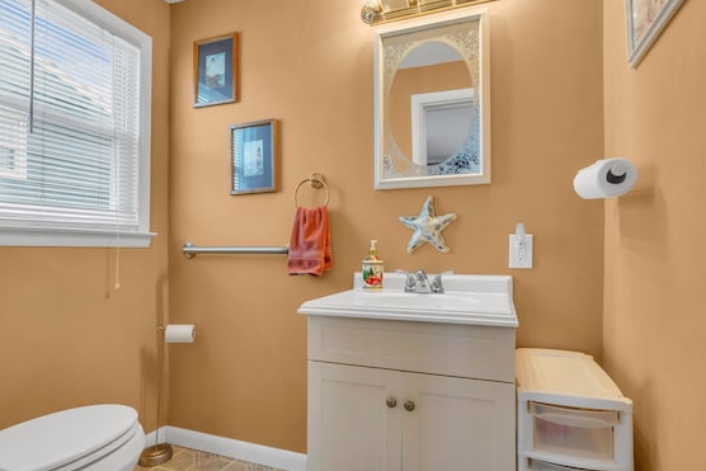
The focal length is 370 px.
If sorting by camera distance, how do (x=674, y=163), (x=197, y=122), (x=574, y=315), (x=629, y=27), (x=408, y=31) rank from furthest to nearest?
1. (x=197, y=122)
2. (x=408, y=31)
3. (x=574, y=315)
4. (x=629, y=27)
5. (x=674, y=163)

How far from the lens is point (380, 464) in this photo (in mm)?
1129

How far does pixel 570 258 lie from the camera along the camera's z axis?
1.38 meters

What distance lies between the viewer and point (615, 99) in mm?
1234

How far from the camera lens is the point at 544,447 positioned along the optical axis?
1.01 m

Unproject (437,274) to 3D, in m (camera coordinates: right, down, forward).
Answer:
(0.36, 0.17, 1.52)

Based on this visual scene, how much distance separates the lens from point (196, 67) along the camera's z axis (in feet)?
6.89

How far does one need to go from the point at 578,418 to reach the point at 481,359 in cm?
30

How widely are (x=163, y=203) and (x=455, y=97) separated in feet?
5.41

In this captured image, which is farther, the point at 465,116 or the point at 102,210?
the point at 102,210

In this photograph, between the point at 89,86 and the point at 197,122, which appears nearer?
the point at 89,86

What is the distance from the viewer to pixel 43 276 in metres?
1.57

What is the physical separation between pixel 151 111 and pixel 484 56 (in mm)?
1719

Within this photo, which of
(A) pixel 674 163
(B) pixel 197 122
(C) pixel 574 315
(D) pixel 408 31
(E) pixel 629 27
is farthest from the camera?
(B) pixel 197 122

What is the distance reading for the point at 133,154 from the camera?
6.48 ft

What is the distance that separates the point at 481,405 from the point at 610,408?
0.33 metres

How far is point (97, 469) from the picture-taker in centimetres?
107

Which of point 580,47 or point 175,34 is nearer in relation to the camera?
point 580,47

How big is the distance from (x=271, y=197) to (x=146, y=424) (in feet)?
4.55

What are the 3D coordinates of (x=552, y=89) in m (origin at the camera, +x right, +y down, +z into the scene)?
(0.78, -0.57, 1.42)

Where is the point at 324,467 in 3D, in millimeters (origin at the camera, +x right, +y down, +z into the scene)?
(-92, 768, 1205)

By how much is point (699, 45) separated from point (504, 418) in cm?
97

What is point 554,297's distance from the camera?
1.39 metres
